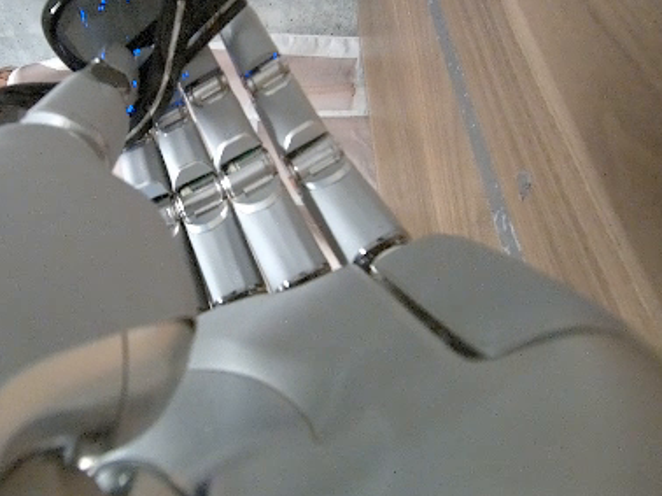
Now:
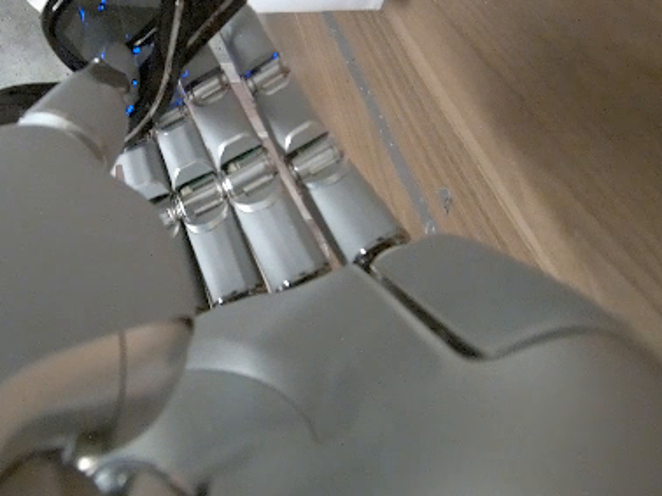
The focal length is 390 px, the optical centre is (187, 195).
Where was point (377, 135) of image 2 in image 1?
[458, 116]
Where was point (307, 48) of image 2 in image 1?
[396, 18]
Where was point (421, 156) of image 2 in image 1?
[504, 138]
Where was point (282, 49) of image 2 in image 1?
[370, 26]
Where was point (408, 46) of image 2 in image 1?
[512, 14]
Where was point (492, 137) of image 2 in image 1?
[593, 113]
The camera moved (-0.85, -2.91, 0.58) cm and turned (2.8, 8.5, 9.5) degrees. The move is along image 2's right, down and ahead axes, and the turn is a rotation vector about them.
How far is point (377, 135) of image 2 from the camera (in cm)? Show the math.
Same point in image 1: (458, 116)
Lens distortion: small
Corrected for the turn = (458, 116) rotated by (-2.8, -8.5, -9.5) degrees = (364, 106)
Disparity in y = 106 − 135 = -29 px
Pixels from centre = 106 − 195 = -89 px
Depth = (focal length × move down − pixels from centre × move ahead) / disparity = (390 × (-2.91) − (-89) × 0.58) / (-29) = (-1134.9 − (-51.62)) / (-29) = -1083.28 / (-29) = 37.4 cm
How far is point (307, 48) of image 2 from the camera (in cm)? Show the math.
Same point in image 1: (396, 18)
Lens distortion: small, but non-square pixels can throw off triangulation
Estimated depth ≈ 57.8 cm
